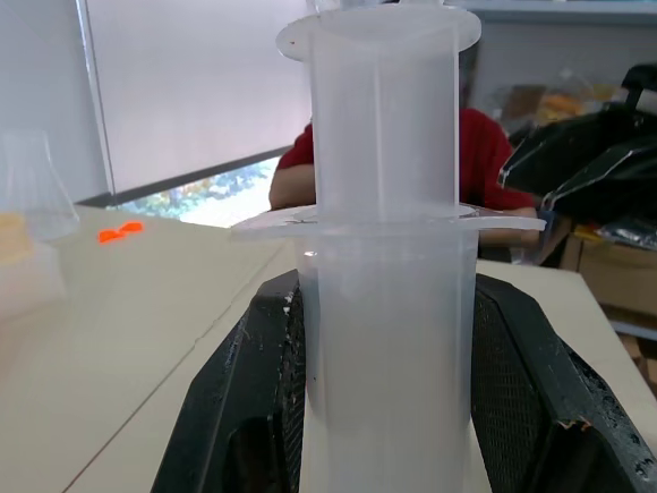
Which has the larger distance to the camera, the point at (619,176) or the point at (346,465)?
the point at (619,176)
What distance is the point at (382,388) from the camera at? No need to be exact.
8 cm
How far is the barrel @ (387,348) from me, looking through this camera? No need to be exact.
8 cm
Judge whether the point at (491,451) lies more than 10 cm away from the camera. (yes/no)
no
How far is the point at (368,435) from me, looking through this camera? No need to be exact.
9 cm
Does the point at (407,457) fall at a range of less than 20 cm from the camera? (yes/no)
yes
